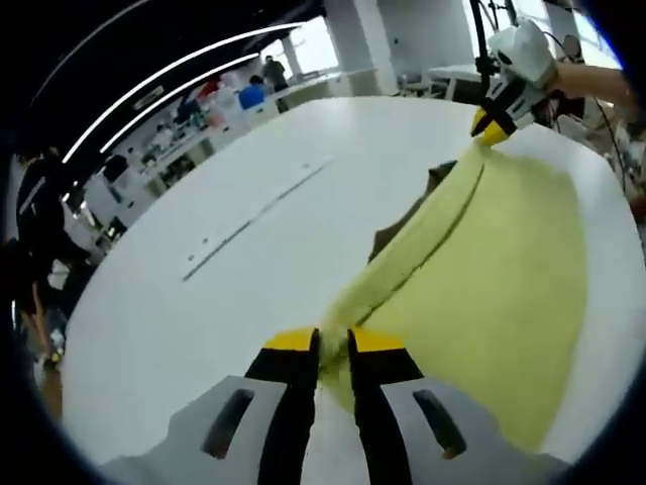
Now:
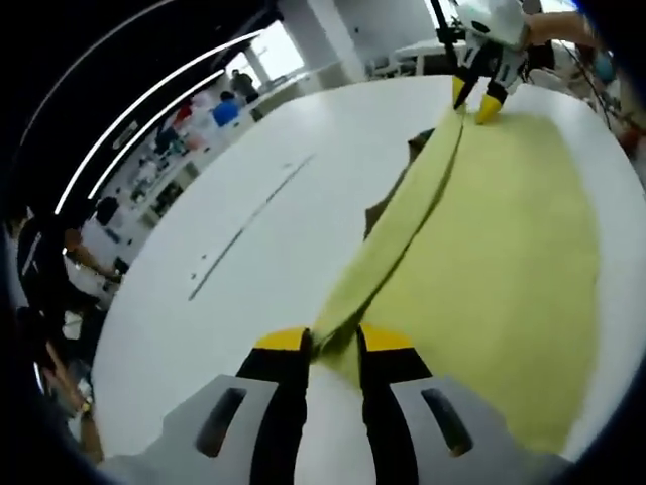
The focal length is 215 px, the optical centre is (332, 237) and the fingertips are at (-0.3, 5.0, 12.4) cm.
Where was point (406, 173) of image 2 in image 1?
[422, 202]
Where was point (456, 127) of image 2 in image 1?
[478, 164]
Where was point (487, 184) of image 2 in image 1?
[497, 229]
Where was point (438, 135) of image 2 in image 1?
[459, 169]
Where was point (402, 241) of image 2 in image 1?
[408, 267]
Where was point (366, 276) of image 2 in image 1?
[370, 292]
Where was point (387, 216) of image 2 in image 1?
[397, 243]
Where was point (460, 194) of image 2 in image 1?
[471, 233]
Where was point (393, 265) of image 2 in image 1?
[397, 286]
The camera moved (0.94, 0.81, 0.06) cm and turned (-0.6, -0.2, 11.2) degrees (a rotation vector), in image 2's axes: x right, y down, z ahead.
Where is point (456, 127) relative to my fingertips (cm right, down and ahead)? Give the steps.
In image 1: (478, 164)
Lens distortion: too large to triangulate
Depth by eye ≈ 20.9 cm
Right of the camera ≈ 15.5 cm
Down from the camera ≈ -13.7 cm
From the fingertips = (right, down, depth) − fingertips = (15.5, -13.7, 20.9) − (-0.3, 5.0, 12.4) = (15.8, -18.7, 8.5) cm
Is that point where the fingertips would close? no
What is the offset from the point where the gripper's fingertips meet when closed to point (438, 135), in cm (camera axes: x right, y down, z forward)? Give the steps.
In image 1: (459, 169)
Lens distortion: too large to triangulate
Depth by eye ≈ 20.3 cm
Right of the camera ≈ 12.1 cm
Down from the camera ≈ -11.6 cm
From the fingertips = (right, down, depth) − fingertips = (12.1, -11.6, 20.3) − (-0.3, 5.0, 12.4) = (12.4, -16.6, 7.9) cm
Is that point where the fingertips would close? no
